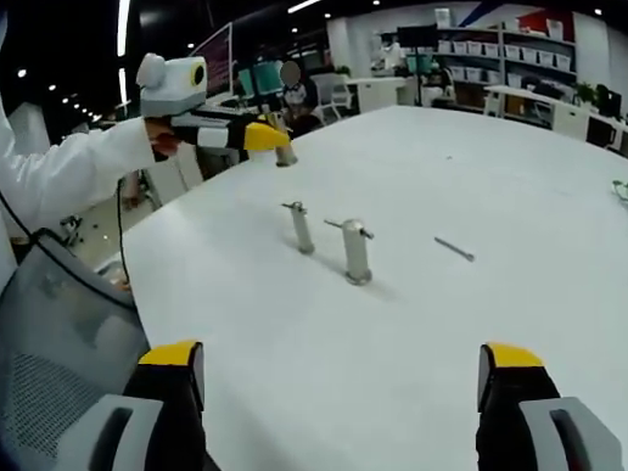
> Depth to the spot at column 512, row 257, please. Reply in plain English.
The spot at column 512, row 257 sits about 22.5 centimeters away.
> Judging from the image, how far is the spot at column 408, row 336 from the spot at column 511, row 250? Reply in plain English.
It comes to 16.8 centimeters.
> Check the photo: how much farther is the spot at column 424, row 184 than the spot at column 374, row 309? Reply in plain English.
Close to 17.0 centimeters.
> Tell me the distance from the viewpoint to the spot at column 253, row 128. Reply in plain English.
Somewhere near 24.1 centimeters.
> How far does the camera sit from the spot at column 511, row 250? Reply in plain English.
About 23.4 centimeters from the camera.
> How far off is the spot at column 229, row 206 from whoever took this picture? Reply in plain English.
Roughly 45.7 centimeters.
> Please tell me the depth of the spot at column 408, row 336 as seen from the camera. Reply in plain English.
I'd say 19.1 centimeters.
